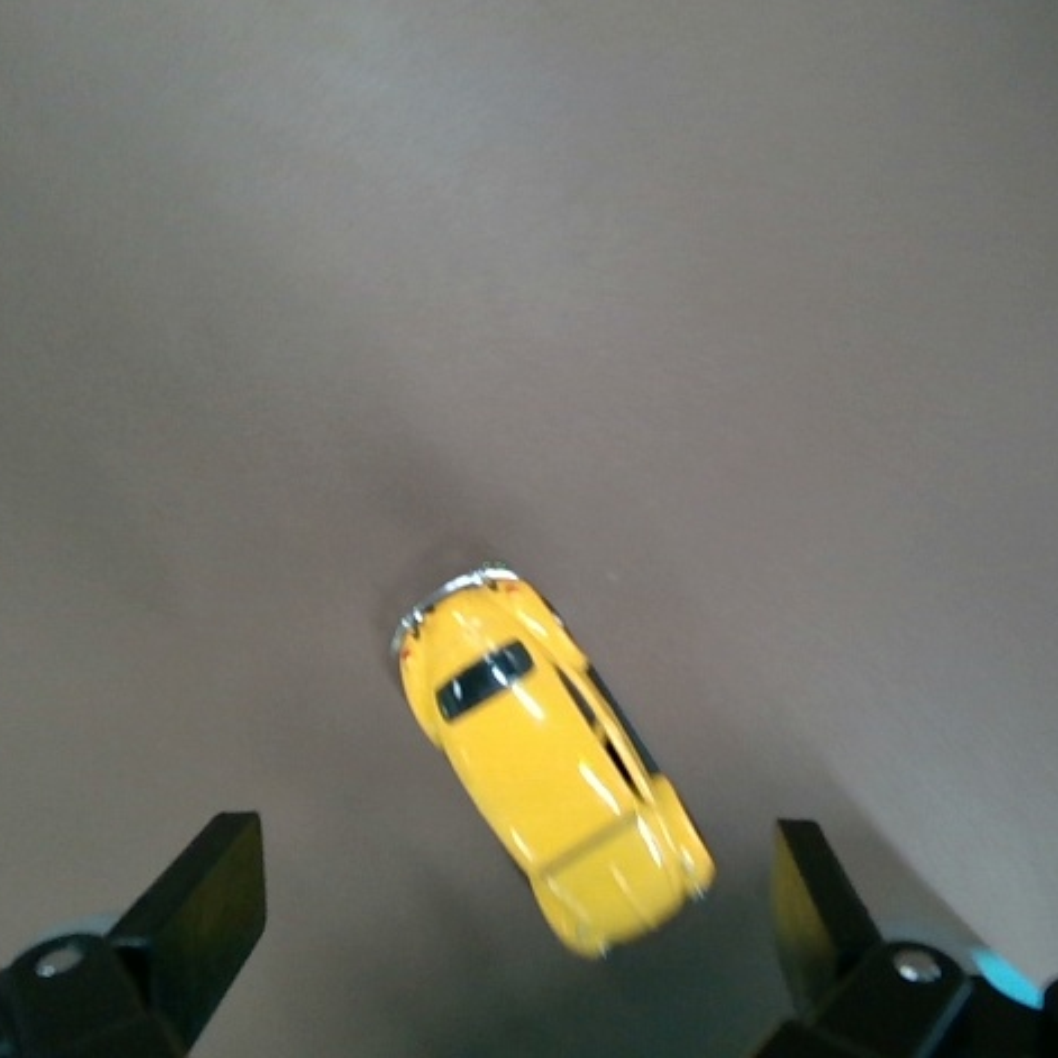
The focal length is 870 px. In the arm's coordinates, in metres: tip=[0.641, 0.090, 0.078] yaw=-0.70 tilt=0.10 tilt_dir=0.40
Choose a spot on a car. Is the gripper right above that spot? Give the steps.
Car: at (544, 769)
Where the gripper would land: (528, 755)
Error right in the image ≈ 0.005 m
Error up in the image ≈ -0.004 m
Image right, in the arm's axes = (cos(yaw), sin(yaw)) = (cos(-0.70), sin(-0.70)) = (0.765, -0.644)
Image up, in the arm's axes = (-sin(yaw), cos(yaw)) = (0.644, 0.765)
Move = error right × image right + error up × image up = 0.005 × (0.765, -0.644) + (-0.004) × (0.644, 0.765) = (0.001, -0.006) m
New position = tip + move = (0.641, 0.090) + (0.001, -0.006) = (0.642, 0.084) m
Length of the move = √(0.001² + (-0.006)²) = 0.006 m
Lined up (within 0.02 m)? 0.006 < 0.02, so yes
